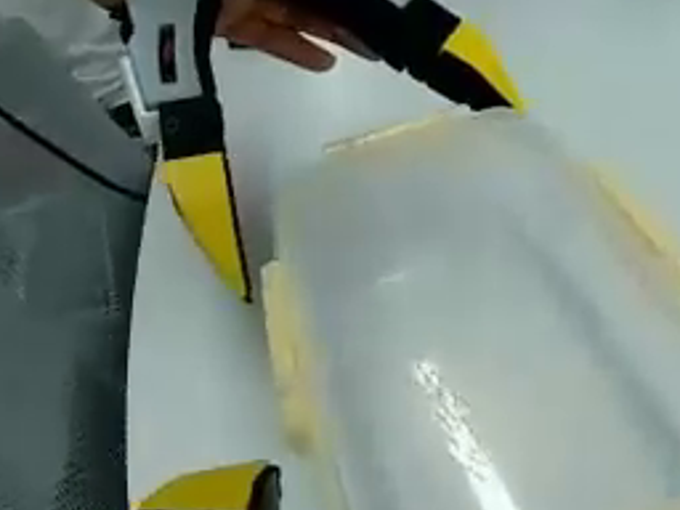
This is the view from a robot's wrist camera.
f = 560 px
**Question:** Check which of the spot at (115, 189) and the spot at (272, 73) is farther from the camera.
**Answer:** Out of the spot at (115, 189) and the spot at (272, 73), the one further from the camera is the spot at (272, 73).

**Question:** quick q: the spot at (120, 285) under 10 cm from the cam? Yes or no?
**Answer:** No

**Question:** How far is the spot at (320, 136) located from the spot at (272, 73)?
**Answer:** distance from the spot at (320, 136) to the spot at (272, 73) is roughly 14.9 cm

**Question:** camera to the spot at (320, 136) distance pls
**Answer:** The distance from the camera to the spot at (320, 136) is 38.1 cm.

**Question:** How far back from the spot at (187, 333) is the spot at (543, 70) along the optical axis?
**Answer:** Depth-wise, the spot at (543, 70) exceeds the spot at (187, 333) by 10.4 cm.

